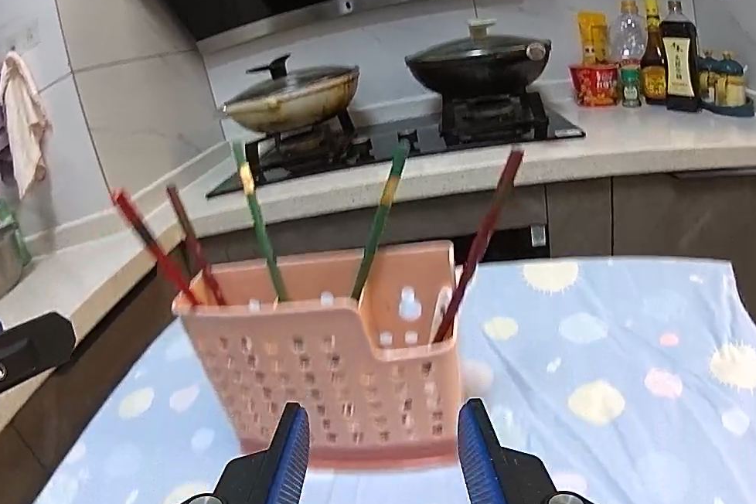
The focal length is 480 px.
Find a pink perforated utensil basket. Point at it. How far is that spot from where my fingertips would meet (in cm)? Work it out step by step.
Where the fingertips would meet: at (386, 431), depth: about 12.9 cm
Pink perforated utensil basket: at (377, 391), depth: about 30.3 cm
Forward = object depth - fingertip depth = 30.3 - 12.9 = 17.4 cm
Right of the fingertips: about -0.4 cm
Down from the fingertips: about 2.3 cm
Total distance = sqrt(forward^2 + right^2 + down^2) = sqrt(17.4^2 + (-0.4)^2 + 2.3^2) = 17.6 cm
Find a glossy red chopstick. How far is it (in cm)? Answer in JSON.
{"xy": [124, 202], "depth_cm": 22.8}
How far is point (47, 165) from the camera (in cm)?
82.0
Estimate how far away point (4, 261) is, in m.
0.75
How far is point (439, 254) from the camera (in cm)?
30.6
